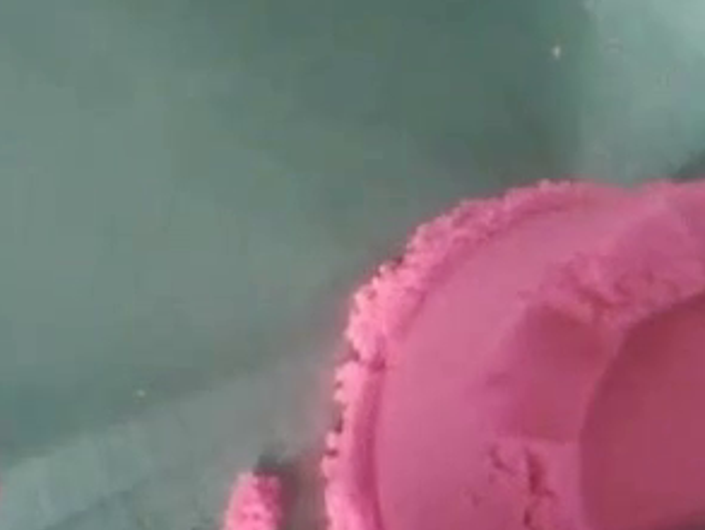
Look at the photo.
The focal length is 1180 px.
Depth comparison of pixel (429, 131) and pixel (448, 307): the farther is pixel (429, 131).
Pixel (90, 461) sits 0.137 m from the camera.
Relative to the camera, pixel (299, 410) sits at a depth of 0.145 m.
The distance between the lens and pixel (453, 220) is 0.153 m.
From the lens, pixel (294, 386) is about 0.146 m away.
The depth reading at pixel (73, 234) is 0.142 m.
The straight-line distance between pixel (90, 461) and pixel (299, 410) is 0.026 m.
